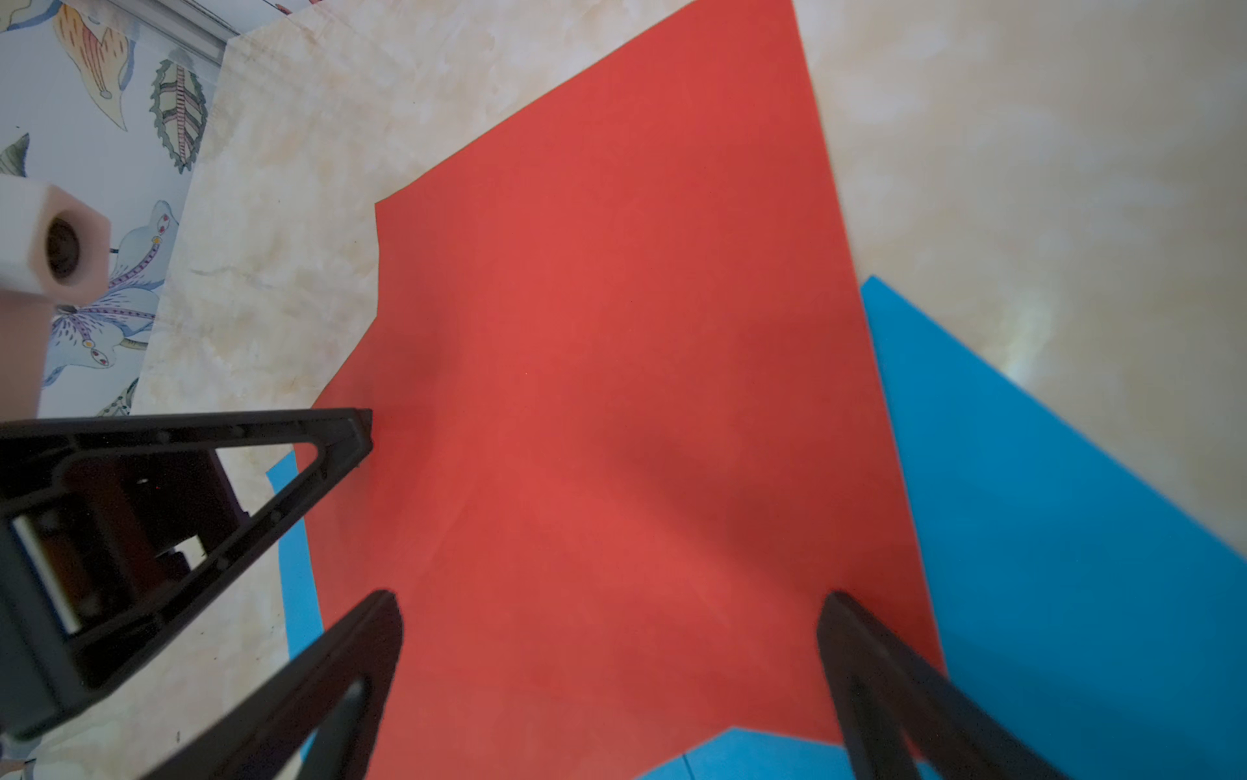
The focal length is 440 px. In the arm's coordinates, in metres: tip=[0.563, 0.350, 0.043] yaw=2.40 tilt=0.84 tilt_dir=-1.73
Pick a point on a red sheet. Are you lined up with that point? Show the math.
Red sheet: pixel (621, 491)
Where the gripper would land, going straight down: (662, 601)
Offset right in the image ≈ -0.012 m
Offset up in the image ≈ 0.027 m
Image right, in the arm's axes = (cos(yaw), sin(yaw)) = (cos(2.40), sin(2.40)) = (-0.737, 0.675)
Image up, in the arm's axes = (-sin(yaw), cos(yaw)) = (-0.675, -0.737)
Move = offset right * image right + offset up * image up = -0.012 * (-0.737, 0.675) + 0.027 * (-0.675, -0.737) = (-0.009, -0.028) m
Goal = tip + move = (0.563, 0.350) + (-0.009, -0.028) = (0.554, 0.322) m
Distance to move = sqrt((-0.009)^2 + (-0.028)^2) = 0.029 m
Lined up (within 0.02 m)? 0.029 >= 0.02, so no
